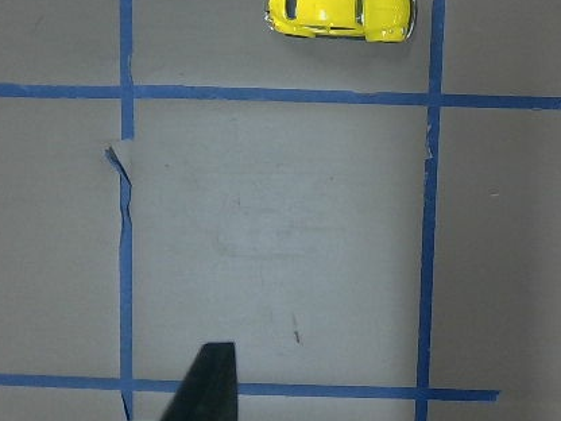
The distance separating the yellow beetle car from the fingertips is 32.6 centimeters.
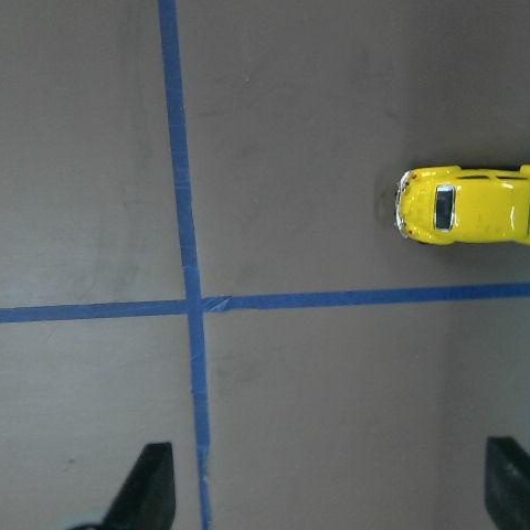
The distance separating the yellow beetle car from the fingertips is 18.1 centimeters.
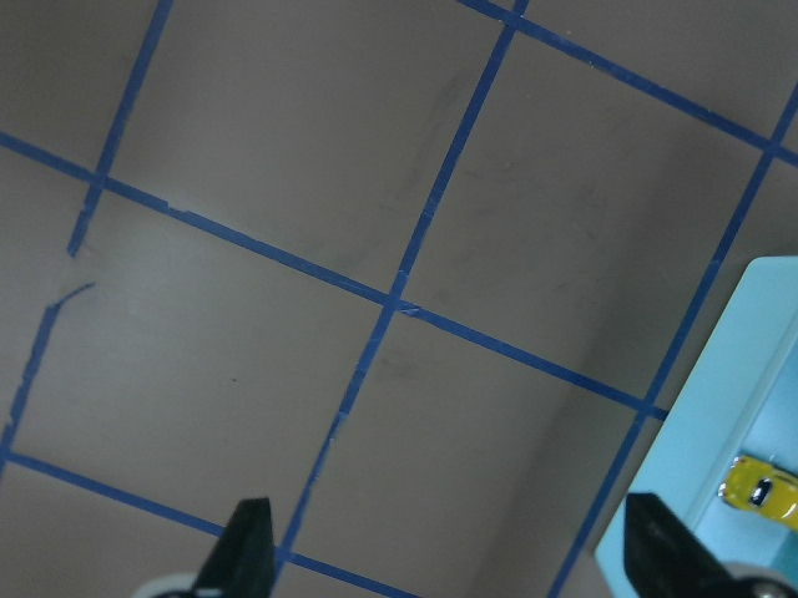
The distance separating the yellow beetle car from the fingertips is 43.7 centimeters.
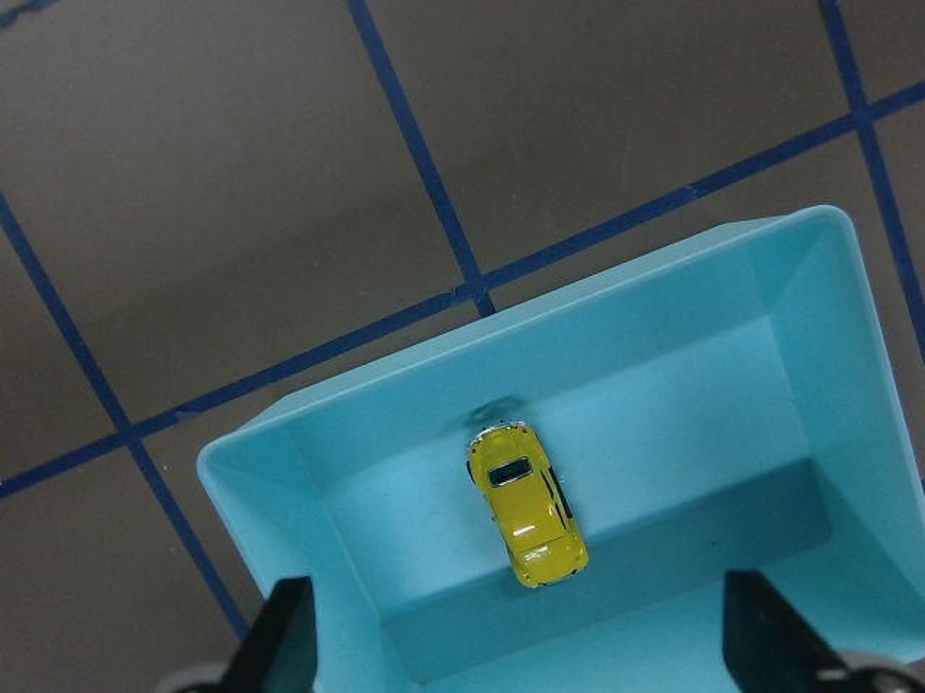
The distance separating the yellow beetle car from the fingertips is 23.0 centimeters.
